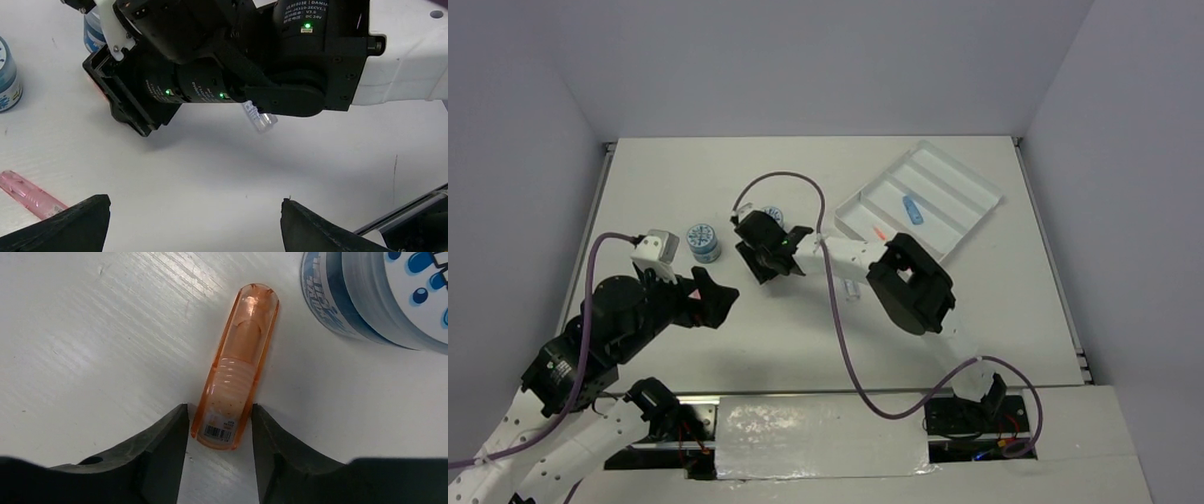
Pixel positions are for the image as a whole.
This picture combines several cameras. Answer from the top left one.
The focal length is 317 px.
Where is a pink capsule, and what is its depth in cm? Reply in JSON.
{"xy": [27, 201], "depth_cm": 33.6}
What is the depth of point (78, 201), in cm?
36.2
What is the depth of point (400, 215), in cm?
53.1
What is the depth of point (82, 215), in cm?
11.9
